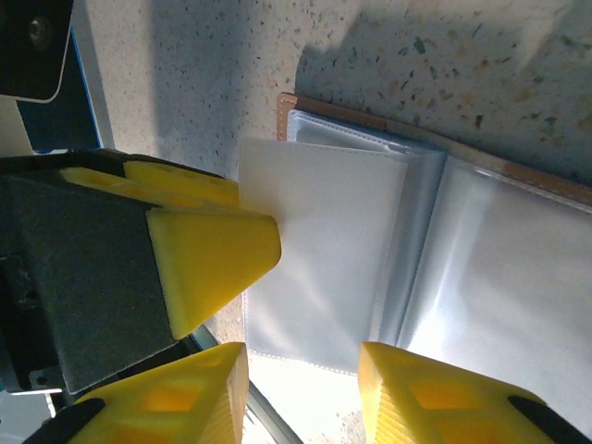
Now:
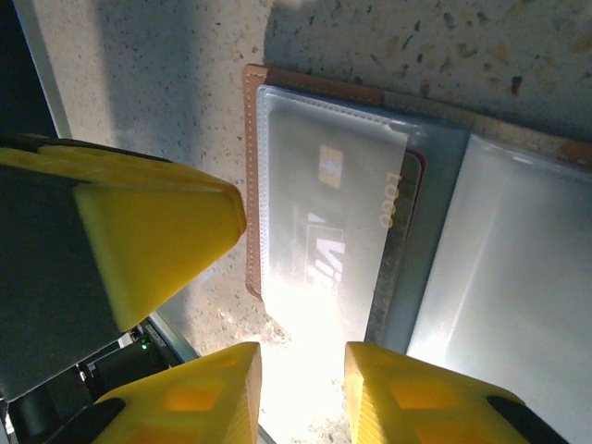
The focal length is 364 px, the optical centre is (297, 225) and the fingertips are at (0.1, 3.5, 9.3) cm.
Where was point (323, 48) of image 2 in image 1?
[342, 84]
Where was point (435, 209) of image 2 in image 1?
[421, 214]
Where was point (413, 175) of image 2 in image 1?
[406, 185]
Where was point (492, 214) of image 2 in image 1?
[462, 217]
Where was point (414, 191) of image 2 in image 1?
[408, 199]
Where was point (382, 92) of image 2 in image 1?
[385, 121]
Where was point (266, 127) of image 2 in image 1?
[294, 143]
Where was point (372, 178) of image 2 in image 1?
[375, 188]
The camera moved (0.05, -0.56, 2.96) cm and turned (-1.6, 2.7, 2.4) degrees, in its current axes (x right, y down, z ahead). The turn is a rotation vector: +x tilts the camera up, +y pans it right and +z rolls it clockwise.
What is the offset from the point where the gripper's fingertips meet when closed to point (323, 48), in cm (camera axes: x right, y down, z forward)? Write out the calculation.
Same point in image 1: (342, 84)
Lens distortion: small
Without the rotation = (342, 84) rotated by (1.6, -2.7, -2.4) degrees = (319, 71)
Disparity in y = 71 - 48 = 23 px
Pixels from centre = 71 - 225 = -154 px
Depth = (focal length × move down - pixels from centre × move ahead) / disparity = (364 × (-0.56) - (-154) × 2.96) / 23 = (-203.84 - (-455.84)) / 23 = 252 / 23 = 11.0 cm
Right of the camera = (x - centre x) × depth / focal length = (323 - 297) × 11.0 / 364 = 0.8 cm
Down from the camera = (y - centre y) × depth / focal length = (48 - 225) × 11.0 / 364 = -5.3 cm
From the fingertips = (right, down, depth) - fingertips = (0.8, -5.3, 11.0) - (0.1, 3.5, 9.3) = (0.7, -8.8, 1.7) cm
Is that point where the fingertips would close? no
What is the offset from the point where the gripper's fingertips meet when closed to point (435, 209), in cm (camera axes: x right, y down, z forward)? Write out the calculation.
Same point in image 1: (421, 214)
Lens distortion: small
Without the rotation = (421, 214) rotated by (1.6, -2.7, -2.4) degrees = (402, 199)
Disparity in x = 402 - 435 = -33 px
Pixels from centre = 402 - 297 = 105 px
Depth = (focal length × move right - pixels from centre × move ahead) / disparity = (364 × 0.05 - 105 × 2.96) / (-33) = (18.2 - 310.8) / (-33) = -292.6 / (-33) = 8.9 cm
Right of the camera = (x - centre x) × depth / focal length = (435 - 297) × 8.9 / 364 = 3.4 cm
Down from the camera = (y - centre y) × depth / focal length = (209 - 225) × 8.9 / 364 = -0.4 cm
From the fingertips = (right, down, depth) - fingertips = (3.4, -0.4, 8.9) - (0.1, 3.5, 9.3) = (3.3, -3.9, -0.4) cm
Is that point where the fingertips would close? no
